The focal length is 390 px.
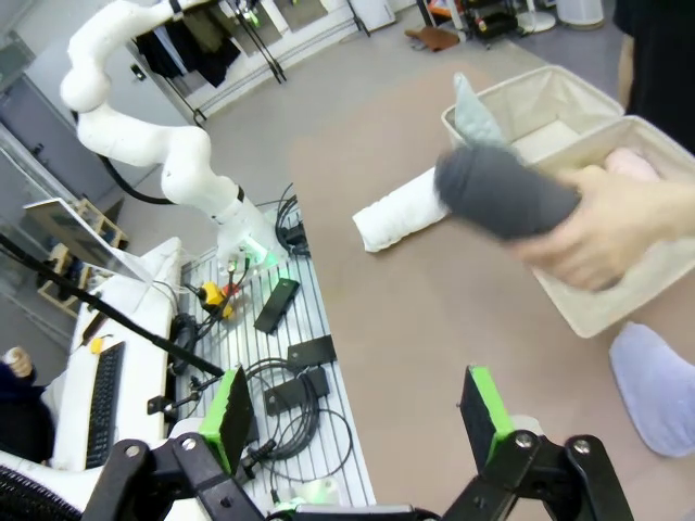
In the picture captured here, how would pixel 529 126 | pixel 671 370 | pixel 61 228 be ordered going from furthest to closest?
pixel 61 228, pixel 529 126, pixel 671 370

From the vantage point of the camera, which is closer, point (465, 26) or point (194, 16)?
point (465, 26)

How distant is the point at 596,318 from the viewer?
461mm

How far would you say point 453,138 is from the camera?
653mm

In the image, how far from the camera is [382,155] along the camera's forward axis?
90.1 cm

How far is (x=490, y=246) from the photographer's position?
640 mm

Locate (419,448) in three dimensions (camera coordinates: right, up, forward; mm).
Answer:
(100, -251, 508)

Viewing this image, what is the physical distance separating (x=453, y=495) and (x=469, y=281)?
1.093 ft

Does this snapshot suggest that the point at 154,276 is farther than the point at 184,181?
Yes

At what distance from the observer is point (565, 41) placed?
2.306 m

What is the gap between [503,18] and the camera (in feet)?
8.297

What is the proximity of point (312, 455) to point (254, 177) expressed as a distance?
8.085 feet

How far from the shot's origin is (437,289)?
2.108 ft

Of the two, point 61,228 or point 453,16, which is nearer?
point 61,228

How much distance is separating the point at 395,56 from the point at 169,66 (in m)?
2.346

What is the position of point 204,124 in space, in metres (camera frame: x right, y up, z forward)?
(-1.645, 1.671, 4.104)

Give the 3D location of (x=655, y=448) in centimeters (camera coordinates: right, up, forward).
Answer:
(37.2, -21.7, 33.6)

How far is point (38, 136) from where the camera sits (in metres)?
3.210

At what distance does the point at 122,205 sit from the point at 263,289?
3958 mm

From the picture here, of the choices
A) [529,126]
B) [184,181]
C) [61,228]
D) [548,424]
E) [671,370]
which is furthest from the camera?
[61,228]

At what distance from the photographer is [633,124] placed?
0.483m

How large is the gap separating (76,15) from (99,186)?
2.149 meters

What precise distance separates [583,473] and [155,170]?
188.81 inches
